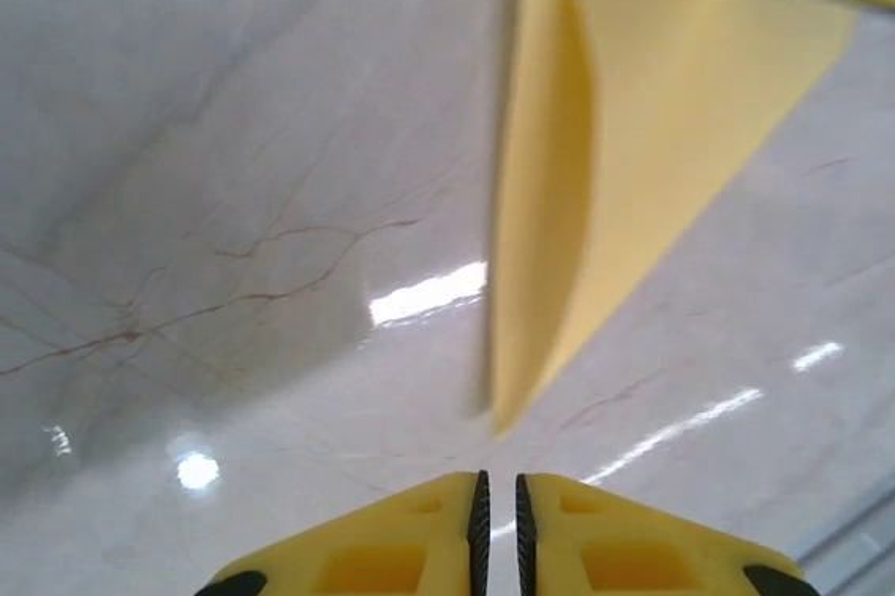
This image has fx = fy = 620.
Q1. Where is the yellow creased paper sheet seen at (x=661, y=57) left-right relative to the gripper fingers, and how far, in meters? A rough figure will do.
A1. Right by 0.04 m.

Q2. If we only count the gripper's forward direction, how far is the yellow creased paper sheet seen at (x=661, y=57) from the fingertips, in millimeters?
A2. 75 mm.

